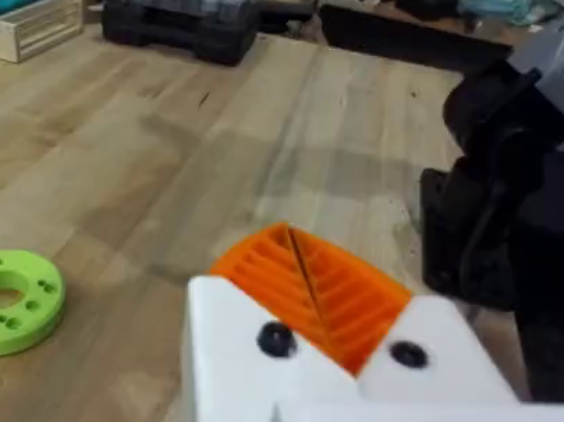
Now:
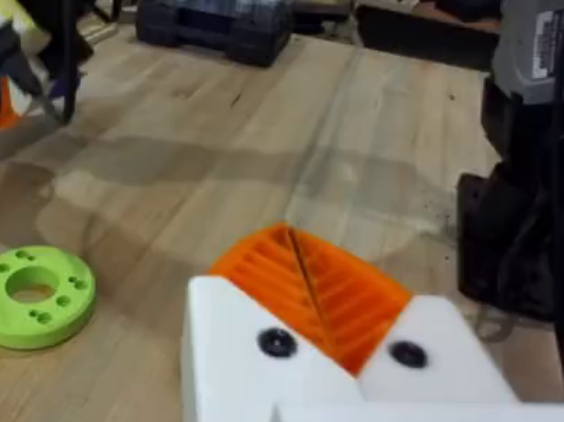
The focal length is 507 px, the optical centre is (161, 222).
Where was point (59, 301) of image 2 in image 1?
[28, 306]
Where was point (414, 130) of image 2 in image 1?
[378, 126]
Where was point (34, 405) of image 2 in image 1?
[4, 414]
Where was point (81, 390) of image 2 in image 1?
[53, 396]
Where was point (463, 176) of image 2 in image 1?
[425, 171]
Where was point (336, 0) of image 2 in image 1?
[300, 0]
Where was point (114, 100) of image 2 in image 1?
[82, 100]
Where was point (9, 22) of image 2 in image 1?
moved
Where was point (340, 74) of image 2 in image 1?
[306, 72]
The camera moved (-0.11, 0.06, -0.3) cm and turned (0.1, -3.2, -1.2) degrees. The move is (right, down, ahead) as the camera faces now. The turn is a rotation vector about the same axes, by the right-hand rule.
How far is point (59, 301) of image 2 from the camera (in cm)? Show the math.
In image 1: (28, 306)
Lens distortion: small
Corrected for the turn = (28, 306) rotated by (-0.1, 3.2, 1.2) degrees = (56, 303)
Disparity in x = 56 − 59 = -3 px, too small to triangulate
Depth by eye ≈ 35.7 cm
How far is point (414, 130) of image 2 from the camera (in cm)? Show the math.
In image 1: (378, 126)
Lens distortion: small
Corrected for the turn = (378, 126) rotated by (-0.1, 3.2, 1.2) degrees = (414, 129)
Disparity in y = 129 − 130 = -1 px, too small to triangulate
Depth by eye ≈ 65.0 cm
